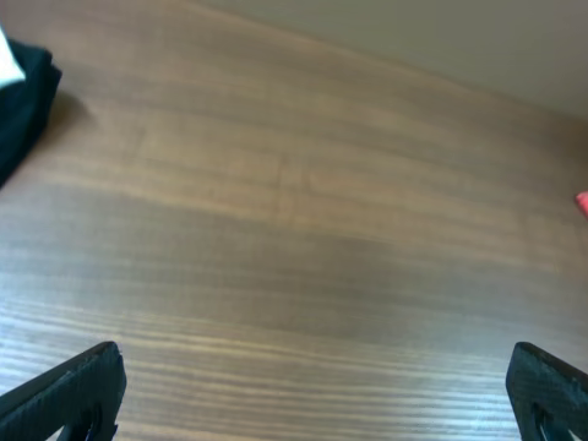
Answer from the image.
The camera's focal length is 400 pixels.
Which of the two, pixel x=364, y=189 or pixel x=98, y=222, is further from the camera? pixel x=364, y=189
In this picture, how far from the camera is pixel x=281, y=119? roughly 542 mm
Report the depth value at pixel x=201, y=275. roughly 395 mm
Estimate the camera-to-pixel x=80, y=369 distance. roughly 81 mm
